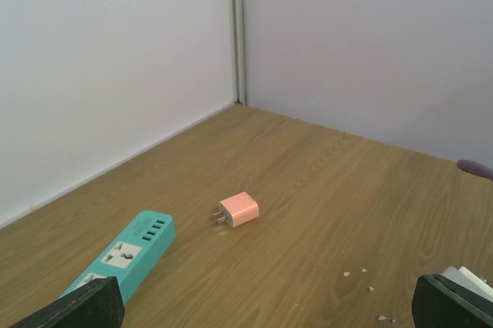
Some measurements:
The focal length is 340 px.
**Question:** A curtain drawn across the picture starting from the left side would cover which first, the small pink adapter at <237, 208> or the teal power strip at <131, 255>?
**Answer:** the teal power strip

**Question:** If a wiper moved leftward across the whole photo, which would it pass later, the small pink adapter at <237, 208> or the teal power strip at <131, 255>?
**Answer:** the teal power strip

